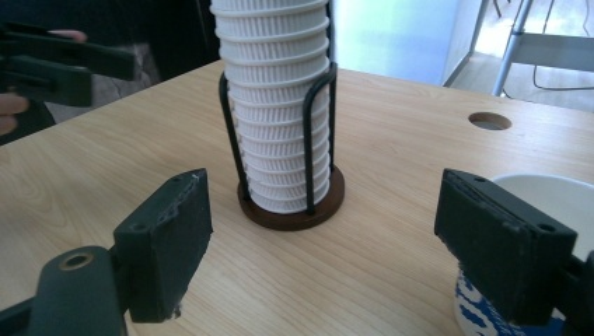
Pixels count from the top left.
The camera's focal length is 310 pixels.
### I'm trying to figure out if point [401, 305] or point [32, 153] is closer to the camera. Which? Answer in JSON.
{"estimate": "point [401, 305]"}

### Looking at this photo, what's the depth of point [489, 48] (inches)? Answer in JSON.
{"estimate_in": 89.3}

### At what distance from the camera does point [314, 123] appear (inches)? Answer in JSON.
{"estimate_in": 9.0}

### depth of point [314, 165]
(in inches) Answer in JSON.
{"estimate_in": 9.8}

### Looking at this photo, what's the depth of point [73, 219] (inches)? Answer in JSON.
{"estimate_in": 11.9}

